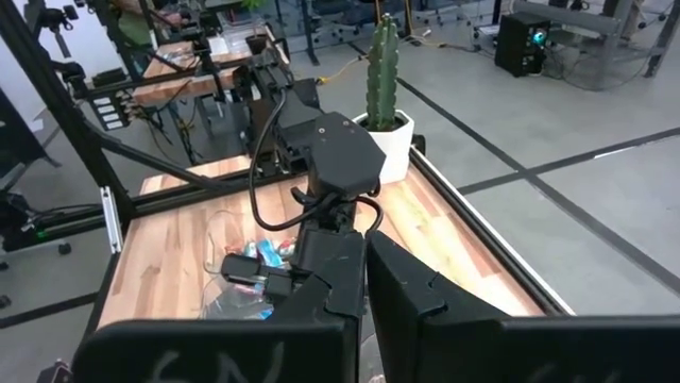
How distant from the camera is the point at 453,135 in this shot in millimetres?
2615

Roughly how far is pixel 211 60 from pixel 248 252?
1.385 metres

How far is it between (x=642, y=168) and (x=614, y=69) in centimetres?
140.9

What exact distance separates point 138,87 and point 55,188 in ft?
5.052

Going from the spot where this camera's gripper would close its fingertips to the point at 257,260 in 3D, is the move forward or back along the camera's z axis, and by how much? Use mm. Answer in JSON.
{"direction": "forward", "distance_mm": 215}

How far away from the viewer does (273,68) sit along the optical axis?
0.493 meters

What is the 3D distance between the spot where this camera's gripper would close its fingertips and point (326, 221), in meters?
0.245

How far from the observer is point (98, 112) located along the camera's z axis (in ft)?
5.553

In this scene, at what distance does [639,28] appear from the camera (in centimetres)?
318.1

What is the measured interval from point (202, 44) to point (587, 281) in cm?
214.9

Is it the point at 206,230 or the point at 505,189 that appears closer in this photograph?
the point at 206,230

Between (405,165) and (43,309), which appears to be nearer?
(405,165)

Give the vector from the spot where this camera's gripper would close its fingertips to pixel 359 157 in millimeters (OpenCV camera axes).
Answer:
(8, -44, 193)

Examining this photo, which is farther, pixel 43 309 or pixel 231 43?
pixel 231 43

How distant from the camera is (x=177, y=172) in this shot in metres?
0.823

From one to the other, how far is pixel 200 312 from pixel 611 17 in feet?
11.794

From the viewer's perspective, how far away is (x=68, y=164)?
2.885 metres

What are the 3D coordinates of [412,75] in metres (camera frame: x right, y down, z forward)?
(0.793, -1.196, 3.672)

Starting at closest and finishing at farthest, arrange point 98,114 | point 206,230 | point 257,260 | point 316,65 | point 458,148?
point 257,260
point 206,230
point 98,114
point 458,148
point 316,65

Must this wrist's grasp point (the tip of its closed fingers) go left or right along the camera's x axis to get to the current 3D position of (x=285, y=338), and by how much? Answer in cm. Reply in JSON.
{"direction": "left", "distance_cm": 1.6}

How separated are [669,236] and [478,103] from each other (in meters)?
1.685

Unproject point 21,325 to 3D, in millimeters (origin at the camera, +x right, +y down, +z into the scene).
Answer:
(-1525, 662, 1658)

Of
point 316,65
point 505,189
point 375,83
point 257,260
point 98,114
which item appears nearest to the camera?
point 257,260

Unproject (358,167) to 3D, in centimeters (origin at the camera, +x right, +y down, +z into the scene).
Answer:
(1.8, -1.7, 29.9)

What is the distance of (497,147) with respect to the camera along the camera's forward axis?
241.0 cm

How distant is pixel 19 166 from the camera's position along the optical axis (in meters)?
2.810

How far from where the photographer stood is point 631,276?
1502 mm
